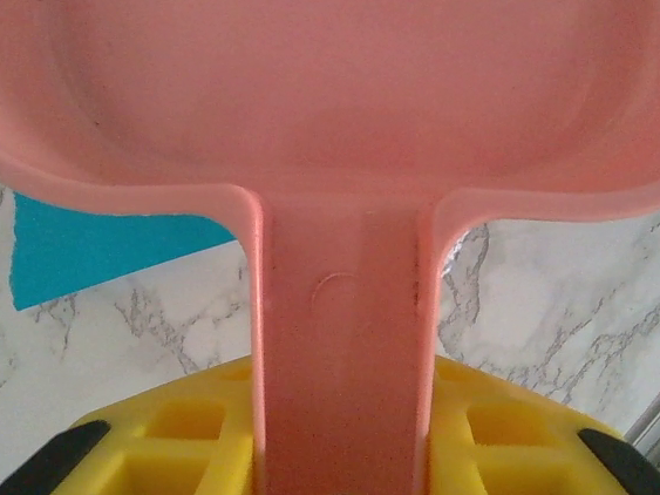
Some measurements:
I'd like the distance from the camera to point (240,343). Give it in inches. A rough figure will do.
6 inches.
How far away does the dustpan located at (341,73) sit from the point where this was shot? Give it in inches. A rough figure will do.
4 inches.
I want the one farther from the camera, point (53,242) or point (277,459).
Point (53,242).
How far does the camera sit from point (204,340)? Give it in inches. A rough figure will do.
6 inches.
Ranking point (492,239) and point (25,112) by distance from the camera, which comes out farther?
Point (492,239).
